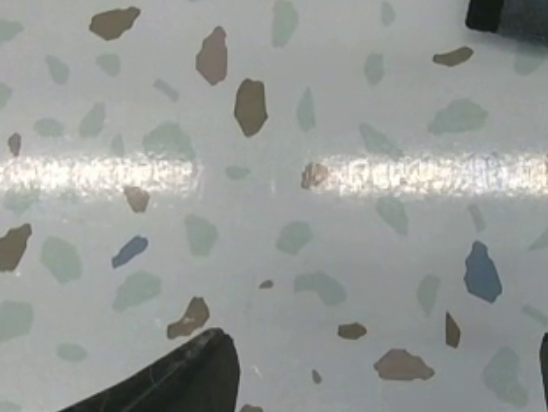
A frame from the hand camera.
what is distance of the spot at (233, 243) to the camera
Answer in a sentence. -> The spot at (233, 243) lies at roughly 0.26m from the camera.
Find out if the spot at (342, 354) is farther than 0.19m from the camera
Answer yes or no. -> yes
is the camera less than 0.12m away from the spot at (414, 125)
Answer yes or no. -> no
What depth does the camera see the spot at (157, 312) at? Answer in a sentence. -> Relative to the camera, the spot at (157, 312) sits at a depth of 0.27m.
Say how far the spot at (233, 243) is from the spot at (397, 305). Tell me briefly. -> Straight-line distance, the spot at (233, 243) to the spot at (397, 305): 0.06m.
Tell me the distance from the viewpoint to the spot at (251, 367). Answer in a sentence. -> From the lens, the spot at (251, 367) is about 0.26m away.
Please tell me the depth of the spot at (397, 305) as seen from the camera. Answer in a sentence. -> Measured from the camera, the spot at (397, 305) is 0.25m away.
